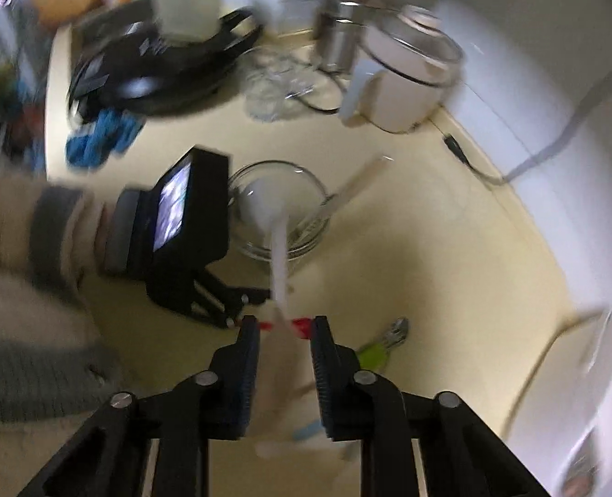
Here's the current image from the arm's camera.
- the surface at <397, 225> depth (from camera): 38.6 centimeters
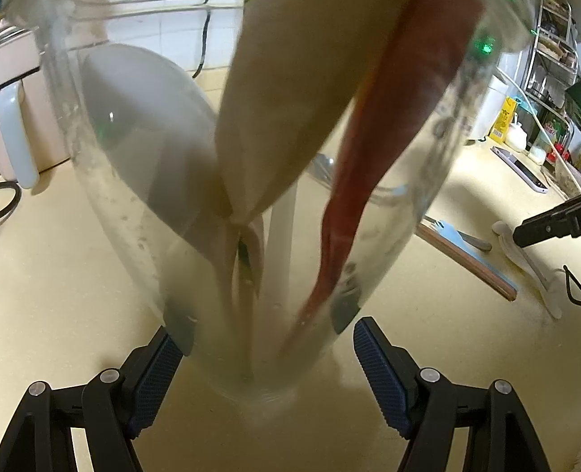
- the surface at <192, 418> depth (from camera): 10.3 centimeters
